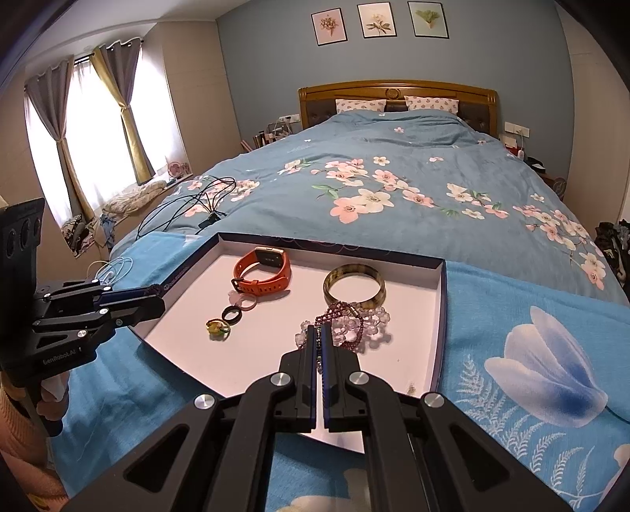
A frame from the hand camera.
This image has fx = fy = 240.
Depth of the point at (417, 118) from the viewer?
137 centimeters.
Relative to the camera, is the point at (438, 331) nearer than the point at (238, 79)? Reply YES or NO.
YES.
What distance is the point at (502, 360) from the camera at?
15 centimeters.
